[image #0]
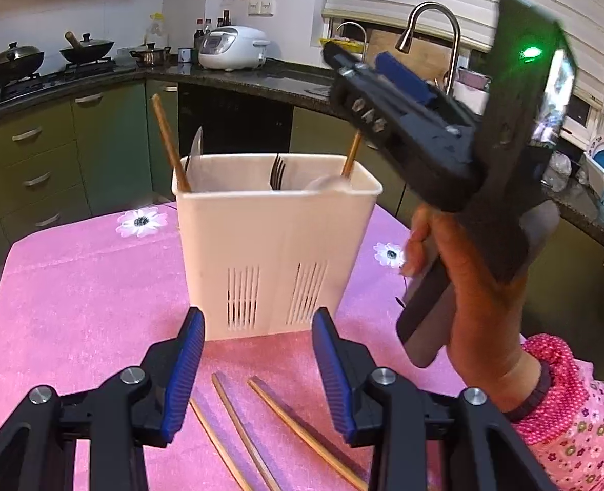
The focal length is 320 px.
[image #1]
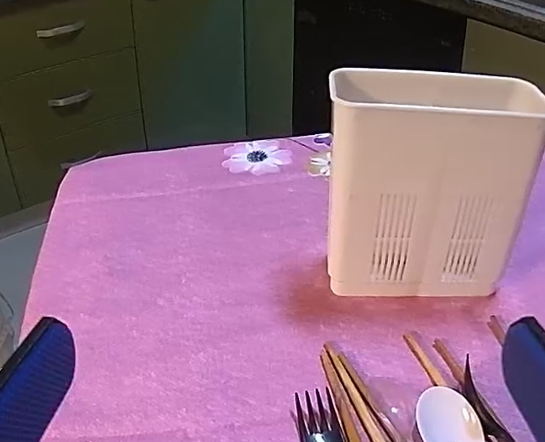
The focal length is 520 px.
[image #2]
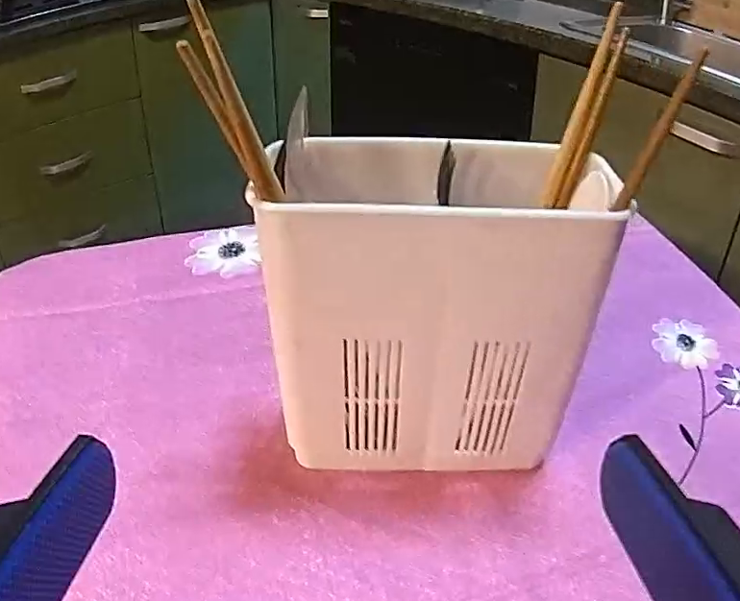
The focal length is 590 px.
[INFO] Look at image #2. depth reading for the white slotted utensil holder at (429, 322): 9.1 inches
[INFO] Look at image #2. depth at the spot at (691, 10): 41.6 inches
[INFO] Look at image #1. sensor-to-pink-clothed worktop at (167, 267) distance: 16.3 inches
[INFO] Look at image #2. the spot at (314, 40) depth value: 54.5 inches
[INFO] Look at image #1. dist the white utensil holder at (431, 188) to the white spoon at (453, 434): 6.1 inches
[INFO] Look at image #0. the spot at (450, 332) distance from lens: 6.8 inches
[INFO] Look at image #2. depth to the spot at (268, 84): 63.2 inches
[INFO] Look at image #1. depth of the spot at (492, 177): 12.1 inches
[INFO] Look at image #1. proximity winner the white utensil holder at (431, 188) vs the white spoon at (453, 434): the white spoon
